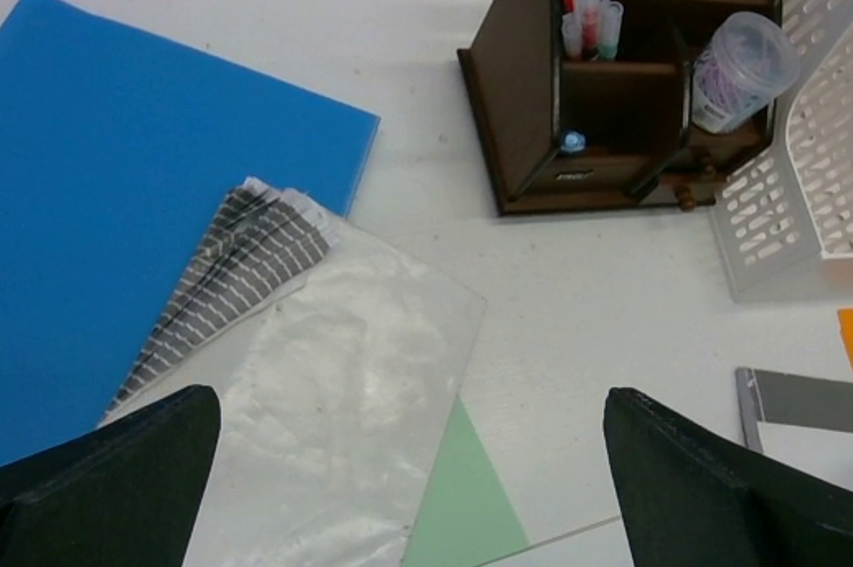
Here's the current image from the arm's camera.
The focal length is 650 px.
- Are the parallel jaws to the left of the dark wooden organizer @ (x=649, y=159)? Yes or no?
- yes
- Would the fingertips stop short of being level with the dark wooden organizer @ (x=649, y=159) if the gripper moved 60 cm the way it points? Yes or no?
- no
